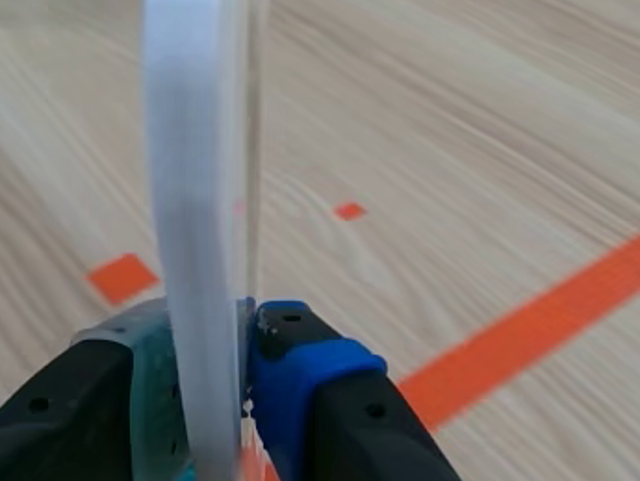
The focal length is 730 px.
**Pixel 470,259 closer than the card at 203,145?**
No.

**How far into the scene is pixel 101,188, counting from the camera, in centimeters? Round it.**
Maybe 29 cm.

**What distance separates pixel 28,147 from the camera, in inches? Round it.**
Looks like 12 in.

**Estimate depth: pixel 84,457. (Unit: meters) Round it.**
That's 0.09 m.

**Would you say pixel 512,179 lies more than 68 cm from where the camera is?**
No.

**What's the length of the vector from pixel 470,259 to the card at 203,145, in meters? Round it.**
~0.21 m

